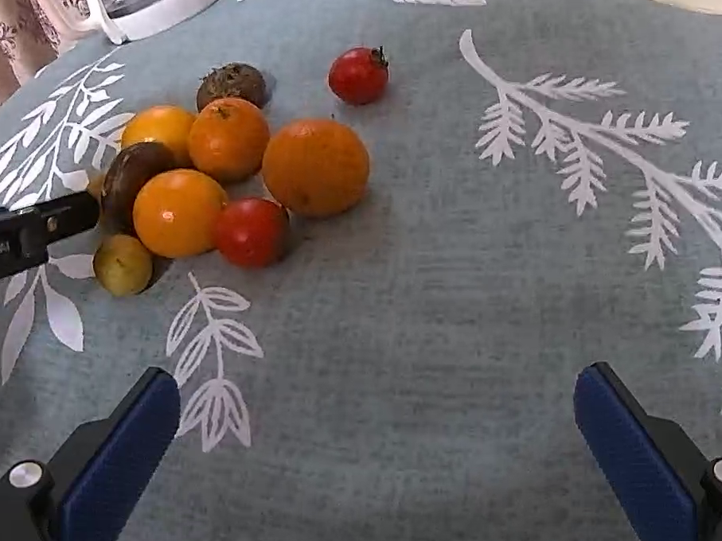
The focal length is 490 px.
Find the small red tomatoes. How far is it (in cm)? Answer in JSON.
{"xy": [358, 75], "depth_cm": 23.0}
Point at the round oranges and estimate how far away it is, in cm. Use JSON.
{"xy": [314, 167], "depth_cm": 17.3}
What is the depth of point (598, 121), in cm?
19.4
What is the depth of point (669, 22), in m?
0.244
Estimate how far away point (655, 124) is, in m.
0.187
